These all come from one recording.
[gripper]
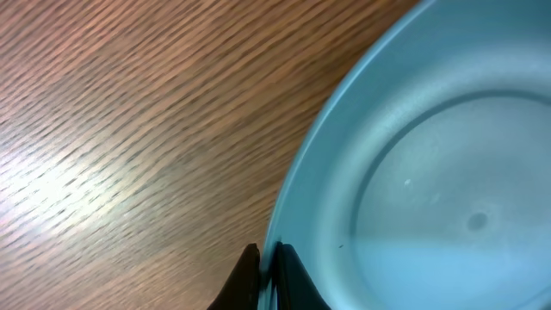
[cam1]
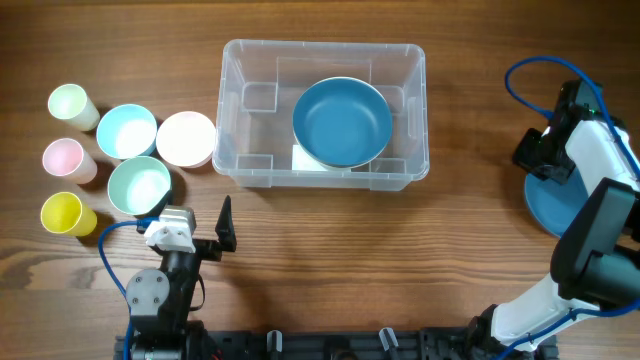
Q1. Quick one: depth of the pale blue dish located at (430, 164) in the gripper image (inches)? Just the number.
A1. 4.5

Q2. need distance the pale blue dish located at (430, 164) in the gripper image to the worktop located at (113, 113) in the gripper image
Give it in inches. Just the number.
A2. 5.1

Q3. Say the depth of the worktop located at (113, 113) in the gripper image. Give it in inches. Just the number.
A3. 4.3

